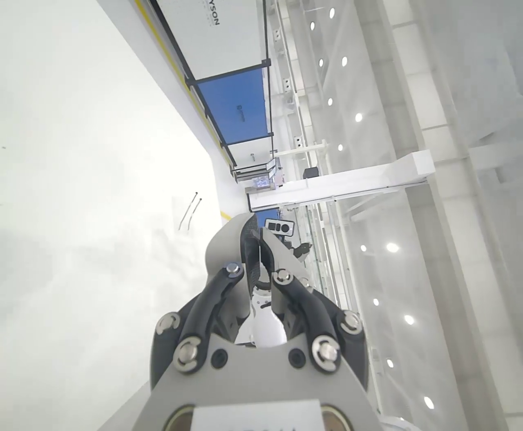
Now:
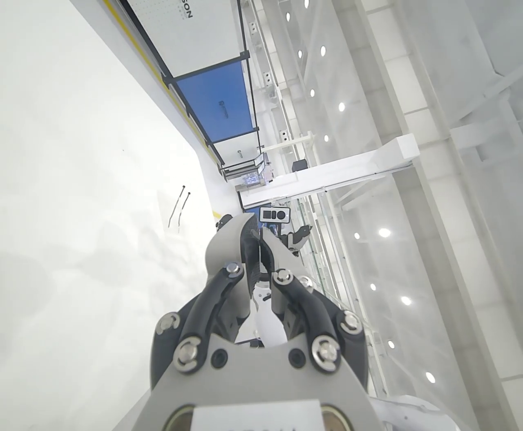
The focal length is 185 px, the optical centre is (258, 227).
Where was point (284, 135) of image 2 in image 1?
[298, 141]
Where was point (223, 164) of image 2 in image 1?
[235, 165]
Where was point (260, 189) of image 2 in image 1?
[269, 193]
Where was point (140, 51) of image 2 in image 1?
[166, 53]
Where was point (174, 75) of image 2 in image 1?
[196, 77]
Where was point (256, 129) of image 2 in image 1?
[271, 134]
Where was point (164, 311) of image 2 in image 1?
[165, 312]
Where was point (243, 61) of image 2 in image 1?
[264, 68]
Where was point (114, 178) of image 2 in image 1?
[133, 182]
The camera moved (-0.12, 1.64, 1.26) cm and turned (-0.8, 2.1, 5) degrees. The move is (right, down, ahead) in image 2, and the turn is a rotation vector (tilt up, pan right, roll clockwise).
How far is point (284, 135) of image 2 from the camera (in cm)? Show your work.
Match in image 1: (298, 141)
Lens distortion: small
With the camera's turn undone = (298, 141) rotated by (0.8, -2.1, -5) degrees = (283, 136)
Shift in x = 283 - 284 = -1 px, too small to triangulate
Depth ~ 502.2 cm
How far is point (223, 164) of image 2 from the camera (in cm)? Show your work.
Match in image 1: (235, 165)
Lens distortion: small
With the camera's turn undone = (235, 165) rotated by (0.8, -2.1, -5) degrees = (222, 164)
Shift in x = 222 - 223 = -1 px, too small to triangulate
Depth ~ 385.6 cm
